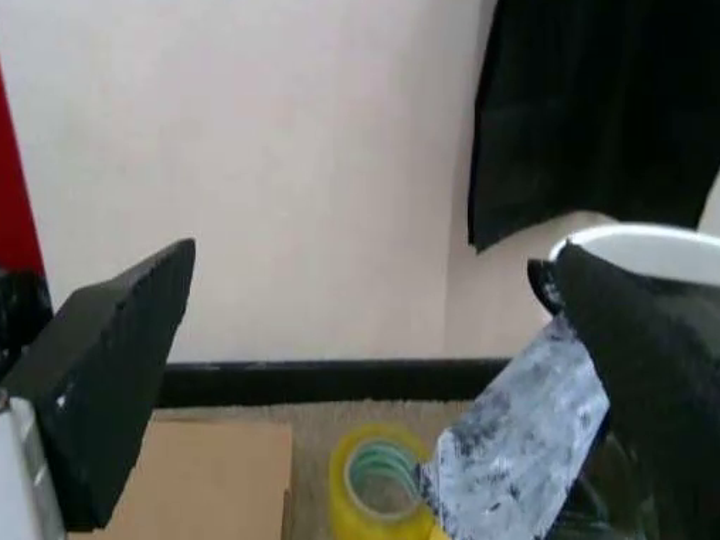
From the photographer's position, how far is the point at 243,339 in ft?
1.912

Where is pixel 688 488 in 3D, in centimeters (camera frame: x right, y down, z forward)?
(5.9, 2.9, 8.5)

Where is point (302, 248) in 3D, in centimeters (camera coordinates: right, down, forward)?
(-6.8, -1.9, 54.6)

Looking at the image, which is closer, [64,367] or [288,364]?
[64,367]

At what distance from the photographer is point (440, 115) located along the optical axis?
505 millimetres

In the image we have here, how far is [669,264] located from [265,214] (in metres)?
0.396

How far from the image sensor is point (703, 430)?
0.269 ft

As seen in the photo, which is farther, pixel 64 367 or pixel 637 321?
pixel 637 321

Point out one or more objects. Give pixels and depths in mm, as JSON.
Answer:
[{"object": "yellow tape roll", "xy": [380, 488], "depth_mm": 536}]

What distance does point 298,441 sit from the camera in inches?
22.82

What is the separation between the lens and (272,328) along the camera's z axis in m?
0.582

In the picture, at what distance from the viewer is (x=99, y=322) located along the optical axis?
83mm

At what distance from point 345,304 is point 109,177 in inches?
11.51

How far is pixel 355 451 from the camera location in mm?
527

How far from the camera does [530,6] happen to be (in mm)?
416

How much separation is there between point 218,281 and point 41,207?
0.661 feet

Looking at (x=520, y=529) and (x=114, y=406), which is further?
(x=520, y=529)

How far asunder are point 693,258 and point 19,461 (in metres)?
0.483
